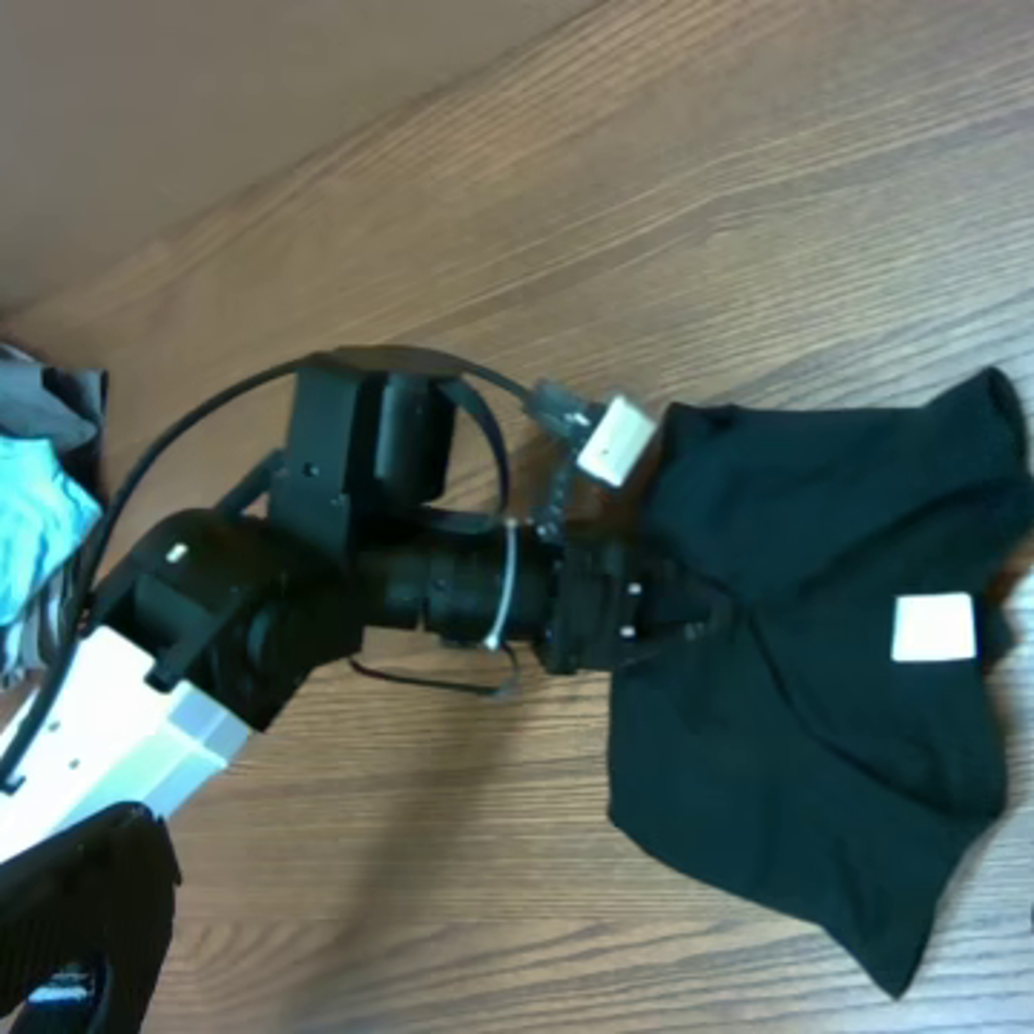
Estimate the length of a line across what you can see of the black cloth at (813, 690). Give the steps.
Actual size ~ 24.8 cm
Edge pixels: (788, 910), (847, 411)
Size in pixels = sqrt((847 - 788)**2 + (910 - 411)**2) = 502 px
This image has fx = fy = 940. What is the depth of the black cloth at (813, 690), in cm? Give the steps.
Depth = focal length * actual size / size in pixels = 940 * 24.8 / 502 = 46.4 cm
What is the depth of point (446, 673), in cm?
57.9
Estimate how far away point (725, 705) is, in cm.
48.2
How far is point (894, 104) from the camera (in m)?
0.48
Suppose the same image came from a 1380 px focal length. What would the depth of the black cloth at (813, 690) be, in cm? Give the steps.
Depth = focal length * actual size / size in pixels = 1380 * 24.8 / 502 = 68.2 cm
